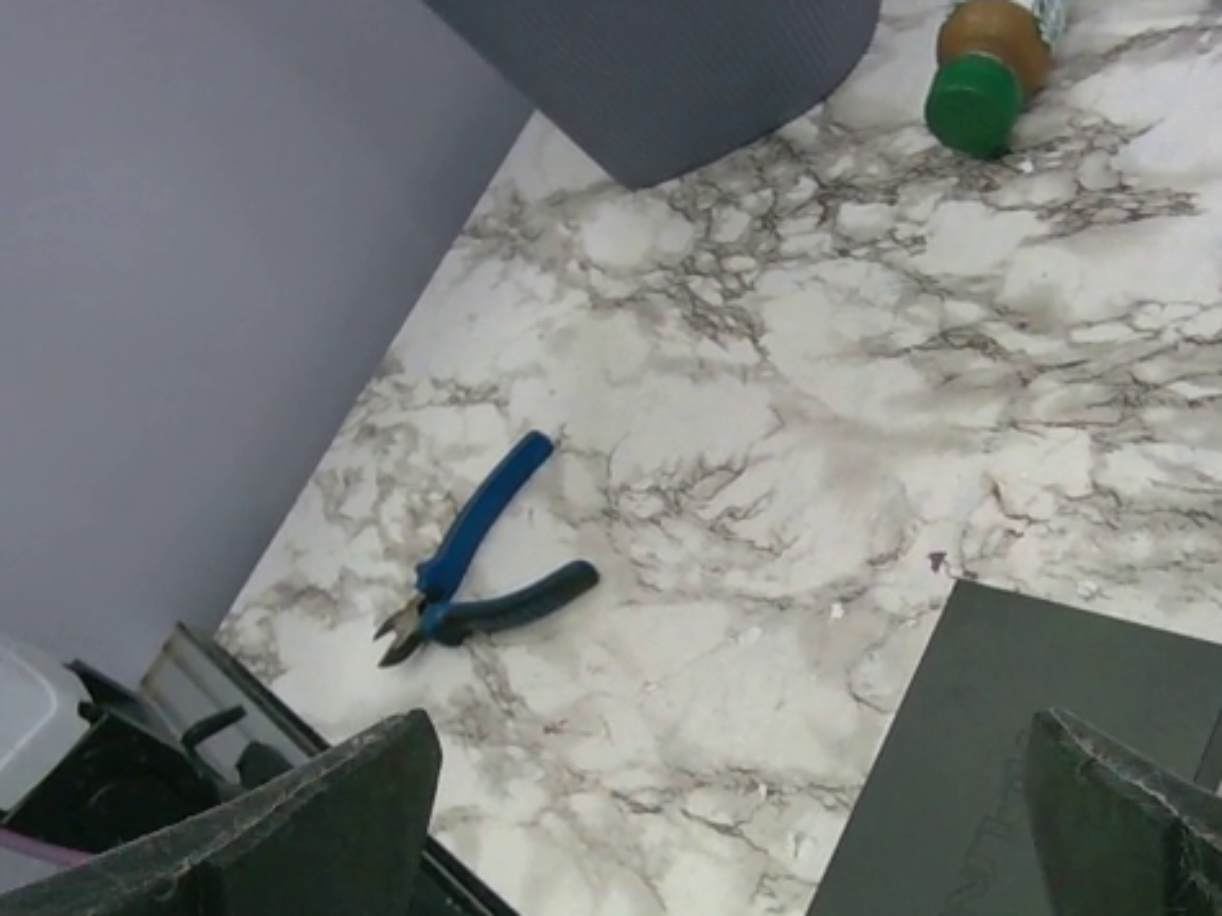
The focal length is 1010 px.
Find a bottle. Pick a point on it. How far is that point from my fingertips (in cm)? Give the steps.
Where the fingertips would meet: at (724, 739), depth: about 14.9 cm
Bottle: at (999, 34), depth: about 43.2 cm
Forward = object depth - fingertip depth = 43.2 - 14.9 = 28.3 cm
Right of the fingertips: about 10.7 cm
Down from the fingertips: about -26.7 cm
Total distance = sqrt(forward^2 + right^2 + down^2) = sqrt(28.3^2 + 10.7^2 + (-26.7)^2) = 40.4 cm
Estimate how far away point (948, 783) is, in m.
0.323
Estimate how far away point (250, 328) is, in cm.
71.3
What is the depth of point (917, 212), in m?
0.479
